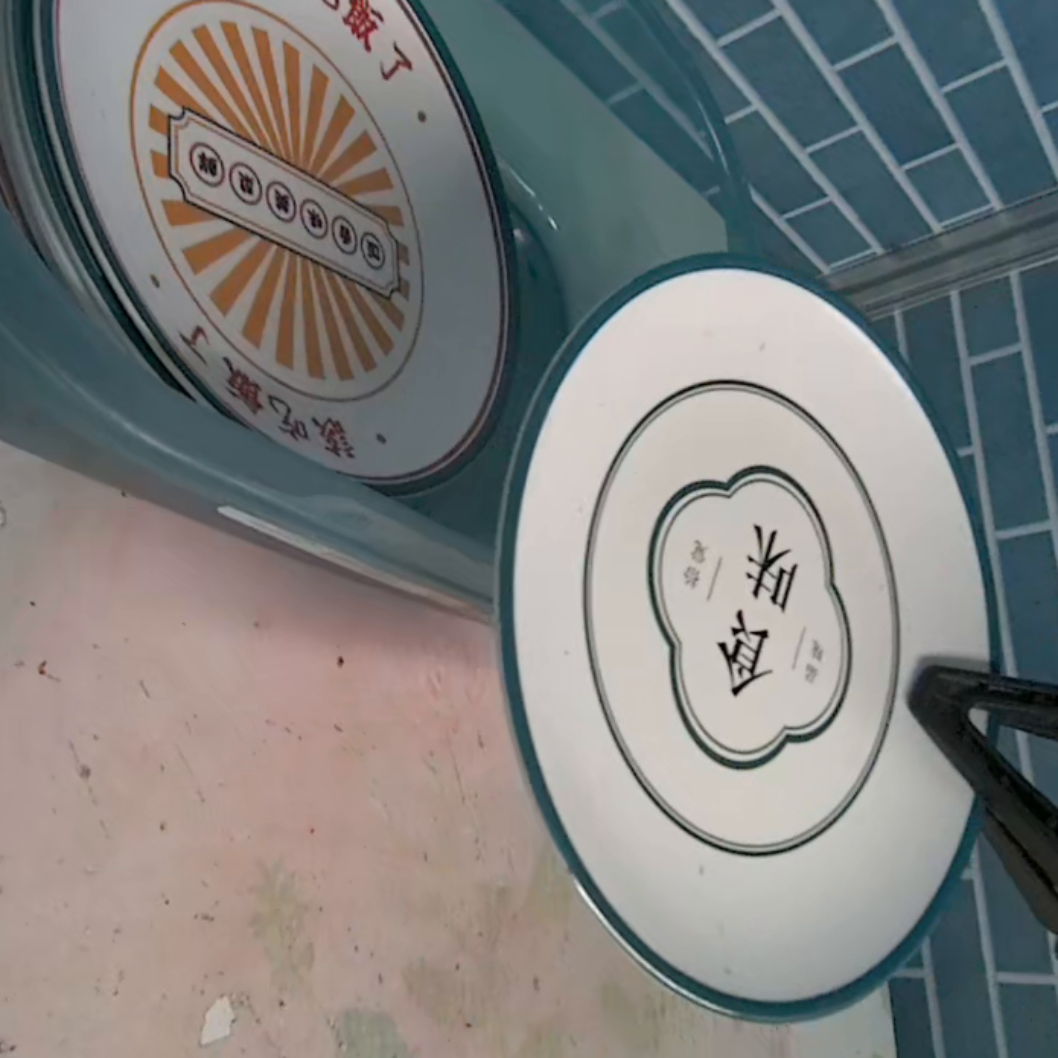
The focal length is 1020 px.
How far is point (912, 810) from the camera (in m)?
0.283
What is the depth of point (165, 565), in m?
0.287
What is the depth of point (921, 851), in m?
0.280
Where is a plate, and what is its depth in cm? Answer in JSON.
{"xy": [739, 545], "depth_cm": 27.1}
